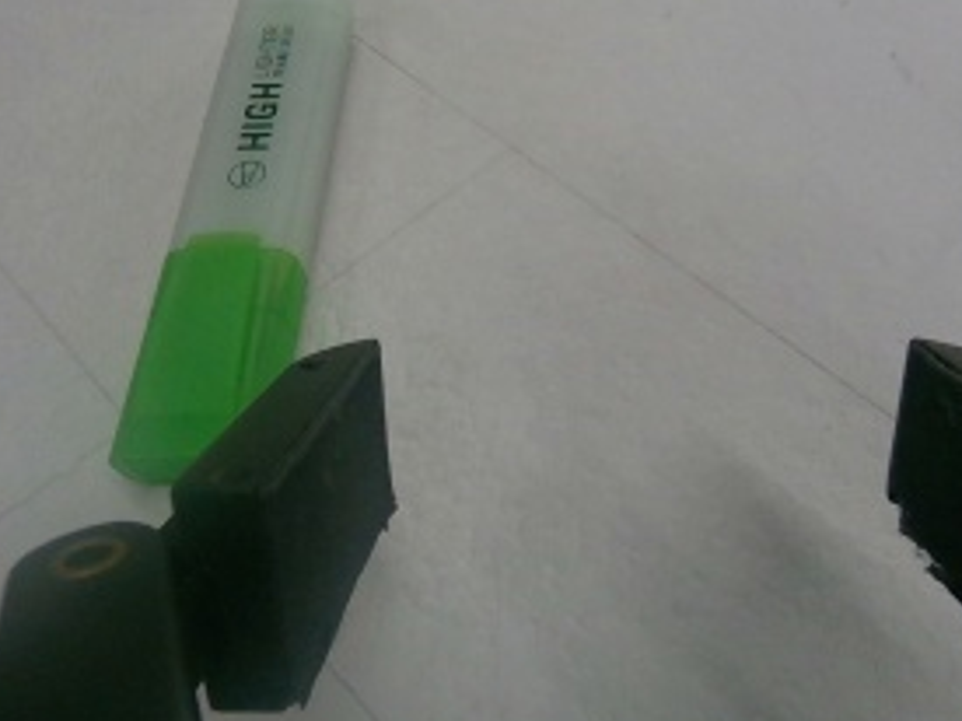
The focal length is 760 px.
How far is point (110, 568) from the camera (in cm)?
6.2
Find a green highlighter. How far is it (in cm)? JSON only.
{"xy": [232, 288], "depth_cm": 12.8}
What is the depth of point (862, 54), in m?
0.18
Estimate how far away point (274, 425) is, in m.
0.07
